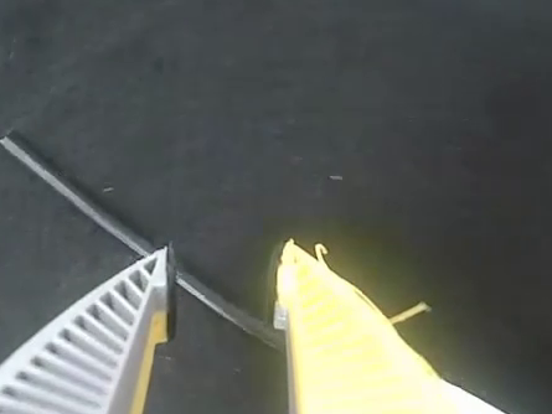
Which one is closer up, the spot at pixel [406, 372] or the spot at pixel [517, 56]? the spot at pixel [406, 372]
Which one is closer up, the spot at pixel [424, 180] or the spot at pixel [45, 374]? the spot at pixel [45, 374]
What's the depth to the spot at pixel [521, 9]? 186 millimeters
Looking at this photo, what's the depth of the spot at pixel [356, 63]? 180 millimeters
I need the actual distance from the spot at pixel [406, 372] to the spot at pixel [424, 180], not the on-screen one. 95 millimeters
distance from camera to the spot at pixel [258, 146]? 173 millimeters
